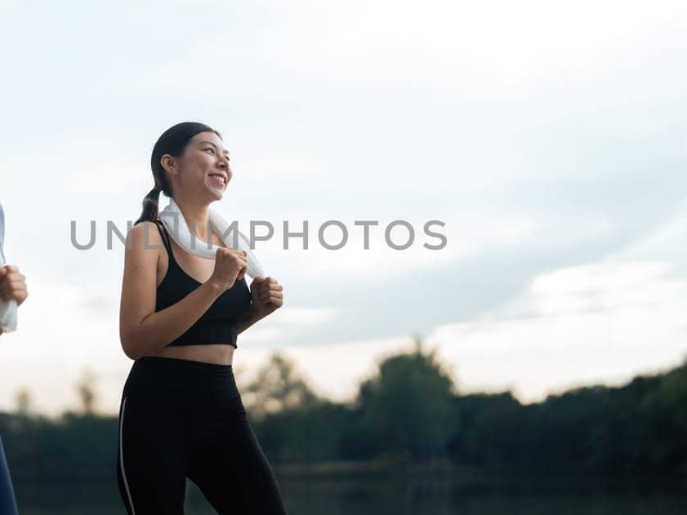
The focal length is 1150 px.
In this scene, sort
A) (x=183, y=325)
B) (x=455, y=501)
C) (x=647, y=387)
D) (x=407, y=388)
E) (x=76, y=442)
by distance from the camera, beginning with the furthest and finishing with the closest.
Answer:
(x=407, y=388)
(x=647, y=387)
(x=76, y=442)
(x=455, y=501)
(x=183, y=325)

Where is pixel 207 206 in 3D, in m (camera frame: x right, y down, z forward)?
(-0.50, -0.19, 4.22)

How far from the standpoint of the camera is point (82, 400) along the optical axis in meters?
43.7

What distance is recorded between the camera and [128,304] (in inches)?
151

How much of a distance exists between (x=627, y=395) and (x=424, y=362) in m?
16.1

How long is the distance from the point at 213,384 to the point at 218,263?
52 cm

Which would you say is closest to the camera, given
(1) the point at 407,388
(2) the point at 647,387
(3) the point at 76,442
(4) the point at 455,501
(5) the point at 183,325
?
(5) the point at 183,325

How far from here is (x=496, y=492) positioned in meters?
31.8

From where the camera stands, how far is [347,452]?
71.6 m

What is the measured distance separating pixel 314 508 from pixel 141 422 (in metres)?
19.8

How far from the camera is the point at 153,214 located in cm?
409

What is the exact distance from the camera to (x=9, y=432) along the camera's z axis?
47.9m

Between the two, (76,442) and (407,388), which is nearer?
(76,442)

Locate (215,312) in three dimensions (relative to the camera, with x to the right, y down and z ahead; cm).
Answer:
(-45, 19, 401)

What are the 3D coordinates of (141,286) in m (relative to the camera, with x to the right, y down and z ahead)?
(-0.68, 0.10, 3.84)

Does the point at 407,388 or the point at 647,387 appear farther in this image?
the point at 407,388

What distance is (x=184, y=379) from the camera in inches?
155

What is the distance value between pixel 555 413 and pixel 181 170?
202 ft

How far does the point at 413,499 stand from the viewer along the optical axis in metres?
27.1

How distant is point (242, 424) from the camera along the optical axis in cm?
404

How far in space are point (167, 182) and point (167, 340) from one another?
2.23 ft

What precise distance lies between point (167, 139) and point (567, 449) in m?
60.5

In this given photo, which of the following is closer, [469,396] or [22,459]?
[22,459]
